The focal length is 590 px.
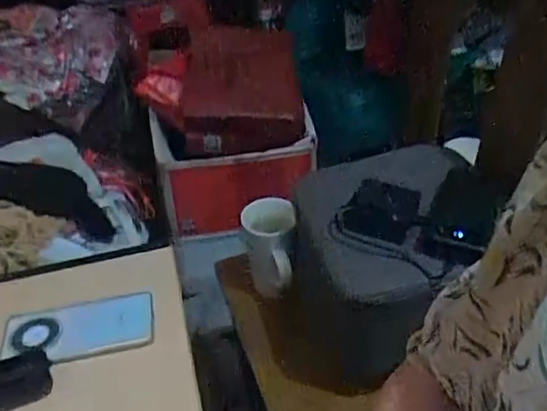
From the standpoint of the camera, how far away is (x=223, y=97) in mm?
1298

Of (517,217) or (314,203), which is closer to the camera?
(517,217)

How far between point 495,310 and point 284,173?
111.1 cm

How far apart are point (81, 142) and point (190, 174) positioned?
295mm

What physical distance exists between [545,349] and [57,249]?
2.389ft

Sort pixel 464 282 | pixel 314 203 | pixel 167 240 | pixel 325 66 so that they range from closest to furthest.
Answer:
pixel 464 282, pixel 314 203, pixel 325 66, pixel 167 240

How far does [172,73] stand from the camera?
1.421 meters

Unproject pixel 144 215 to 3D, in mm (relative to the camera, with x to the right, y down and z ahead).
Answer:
(-270, 22, 1261)

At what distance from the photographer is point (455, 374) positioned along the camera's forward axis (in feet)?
1.303

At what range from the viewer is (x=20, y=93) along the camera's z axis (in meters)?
1.307

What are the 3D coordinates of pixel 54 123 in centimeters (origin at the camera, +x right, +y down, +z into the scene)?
(-49.4, -18.5, 136.4)

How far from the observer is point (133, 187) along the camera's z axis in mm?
1238

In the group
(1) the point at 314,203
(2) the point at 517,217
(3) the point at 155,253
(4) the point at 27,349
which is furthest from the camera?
(1) the point at 314,203

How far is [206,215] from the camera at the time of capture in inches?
54.01

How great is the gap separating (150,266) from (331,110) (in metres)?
0.809

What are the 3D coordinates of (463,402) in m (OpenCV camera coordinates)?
(0.126, 0.131, 0.392)

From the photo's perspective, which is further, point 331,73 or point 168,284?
point 331,73

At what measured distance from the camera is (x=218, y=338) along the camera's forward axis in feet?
4.060

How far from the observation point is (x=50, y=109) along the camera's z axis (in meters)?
1.324

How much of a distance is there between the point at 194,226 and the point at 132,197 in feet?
0.629

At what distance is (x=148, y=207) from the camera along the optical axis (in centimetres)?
126.6

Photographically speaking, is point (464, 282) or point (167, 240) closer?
point (464, 282)

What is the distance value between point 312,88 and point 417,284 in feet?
2.360
